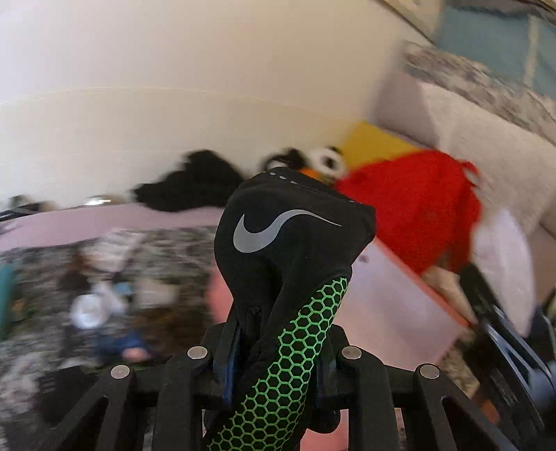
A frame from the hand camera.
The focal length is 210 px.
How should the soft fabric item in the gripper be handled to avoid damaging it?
Grip gently and avoid snagging it.
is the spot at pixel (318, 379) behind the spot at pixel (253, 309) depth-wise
no
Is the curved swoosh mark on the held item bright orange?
No, the curved swoosh mark is grey.
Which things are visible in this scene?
Black gripper, patterned fabric item, red cloth, yellow item, assorted clutter, pale wall.
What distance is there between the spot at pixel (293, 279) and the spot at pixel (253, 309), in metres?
0.022 m
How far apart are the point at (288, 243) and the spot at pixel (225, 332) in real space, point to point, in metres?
0.045 m
